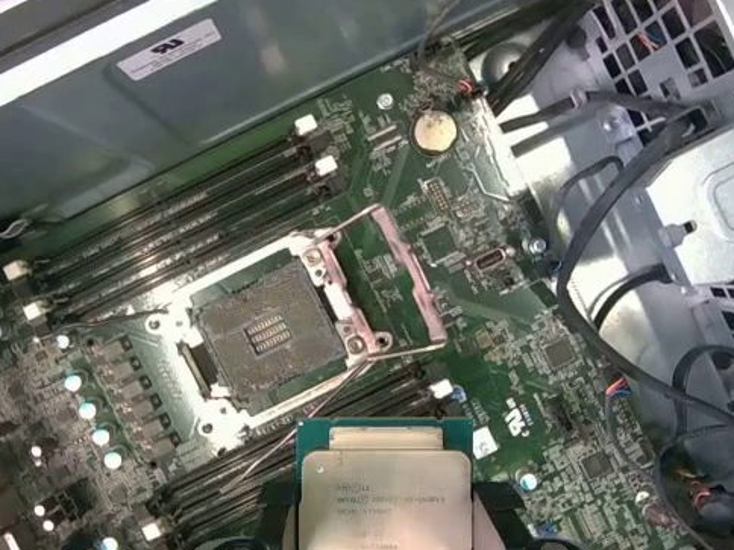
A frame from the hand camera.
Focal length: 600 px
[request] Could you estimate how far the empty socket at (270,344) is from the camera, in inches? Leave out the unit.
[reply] 11.4
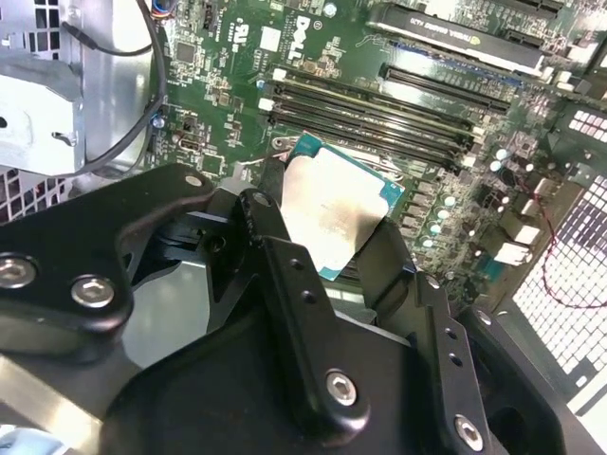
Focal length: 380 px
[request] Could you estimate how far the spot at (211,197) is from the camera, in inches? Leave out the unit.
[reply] 4.2
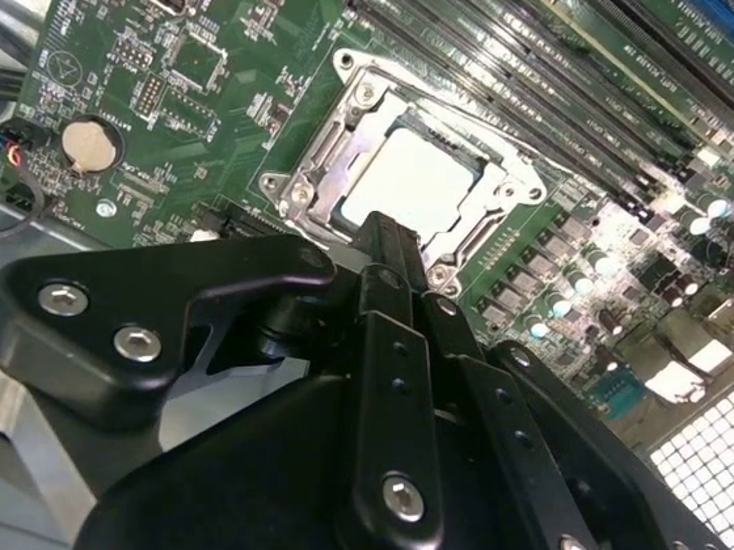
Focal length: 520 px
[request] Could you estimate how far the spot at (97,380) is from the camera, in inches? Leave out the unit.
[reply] 2.5
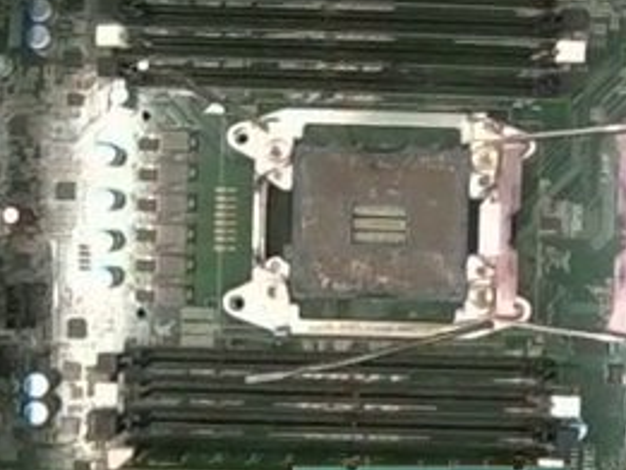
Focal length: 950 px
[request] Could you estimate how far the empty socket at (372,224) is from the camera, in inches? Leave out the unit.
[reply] 12.6
